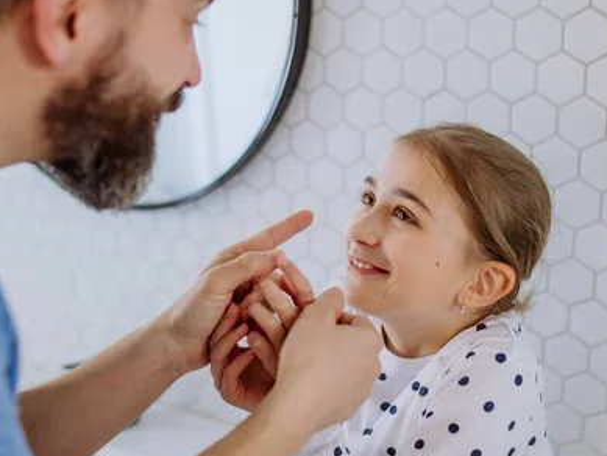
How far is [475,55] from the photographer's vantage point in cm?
122

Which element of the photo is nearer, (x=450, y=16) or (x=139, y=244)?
(x=450, y=16)

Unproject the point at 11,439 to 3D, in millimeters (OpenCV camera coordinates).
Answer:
(-205, 148, 558)

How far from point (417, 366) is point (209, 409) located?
2.16 feet

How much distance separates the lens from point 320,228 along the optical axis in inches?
55.3

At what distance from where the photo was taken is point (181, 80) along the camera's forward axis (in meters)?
0.78

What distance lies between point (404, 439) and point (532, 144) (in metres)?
0.49

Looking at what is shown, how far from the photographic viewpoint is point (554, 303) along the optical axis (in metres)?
1.22

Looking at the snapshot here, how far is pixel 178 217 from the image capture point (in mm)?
1562

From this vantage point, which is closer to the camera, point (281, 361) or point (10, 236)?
point (281, 361)

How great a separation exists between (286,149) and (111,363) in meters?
0.58

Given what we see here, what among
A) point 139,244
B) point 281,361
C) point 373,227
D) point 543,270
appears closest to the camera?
point 281,361

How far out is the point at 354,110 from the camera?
52.6 inches

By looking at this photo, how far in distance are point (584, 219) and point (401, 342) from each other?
1.06ft

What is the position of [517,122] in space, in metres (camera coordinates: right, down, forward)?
(0.31, -0.15, 1.21)

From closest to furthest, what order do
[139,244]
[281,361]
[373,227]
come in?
1. [281,361]
2. [373,227]
3. [139,244]

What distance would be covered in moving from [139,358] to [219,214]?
0.59 metres

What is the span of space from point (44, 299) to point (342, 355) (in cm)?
114

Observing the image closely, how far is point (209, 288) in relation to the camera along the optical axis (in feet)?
3.14

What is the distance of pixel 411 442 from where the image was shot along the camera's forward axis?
93cm

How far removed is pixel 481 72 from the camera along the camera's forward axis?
122 centimetres

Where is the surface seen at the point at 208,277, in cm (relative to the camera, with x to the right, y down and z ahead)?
(-11, 6, 97)

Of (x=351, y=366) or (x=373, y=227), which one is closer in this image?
(x=351, y=366)
